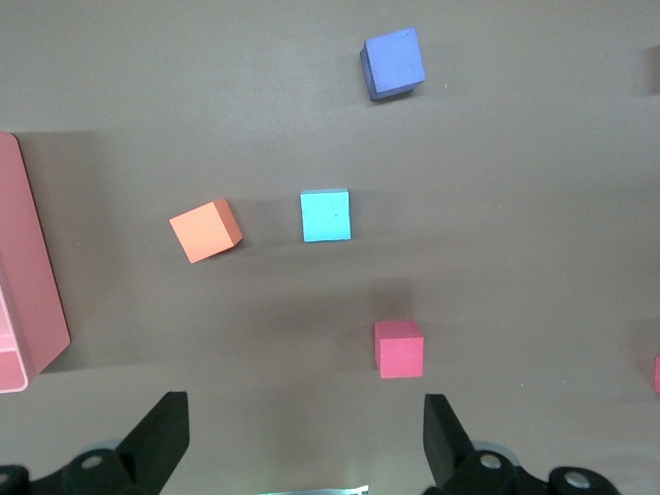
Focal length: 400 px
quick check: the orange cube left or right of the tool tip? Left
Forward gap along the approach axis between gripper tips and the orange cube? 332 mm
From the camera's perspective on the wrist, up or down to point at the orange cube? Up
